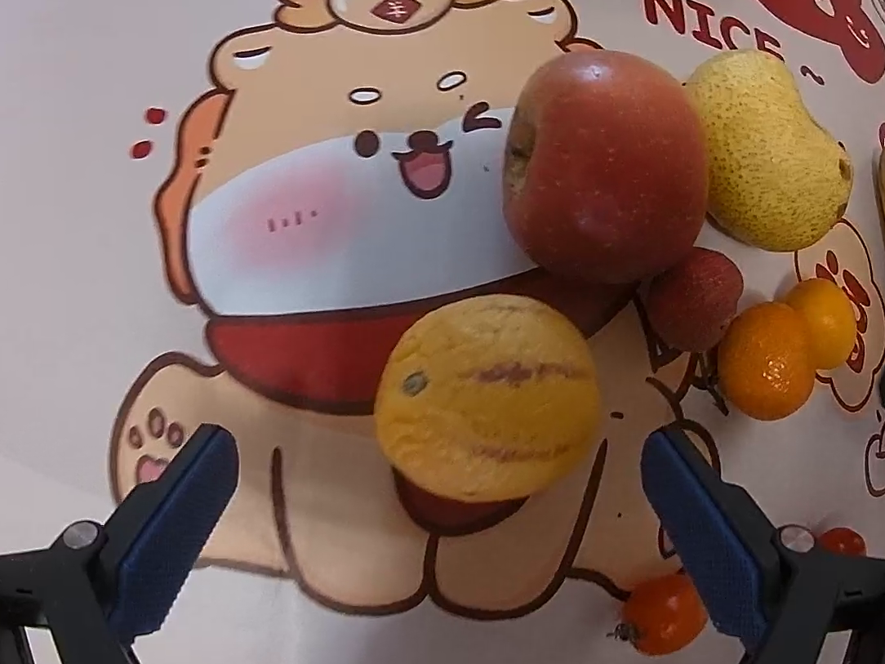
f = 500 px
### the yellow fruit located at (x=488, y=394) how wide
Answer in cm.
5.2 cm.

